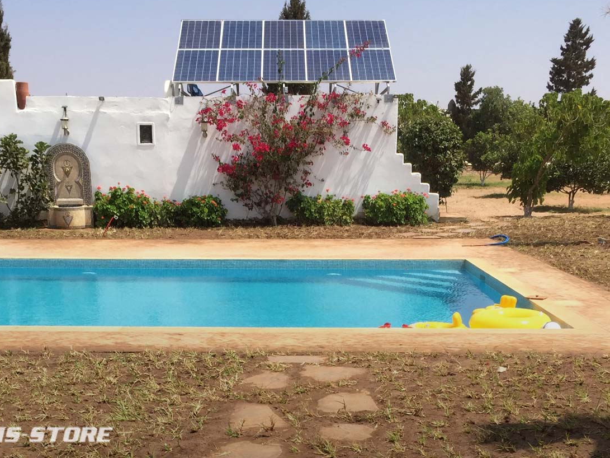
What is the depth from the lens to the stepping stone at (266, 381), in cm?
488.3
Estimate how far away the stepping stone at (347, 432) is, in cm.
399.4
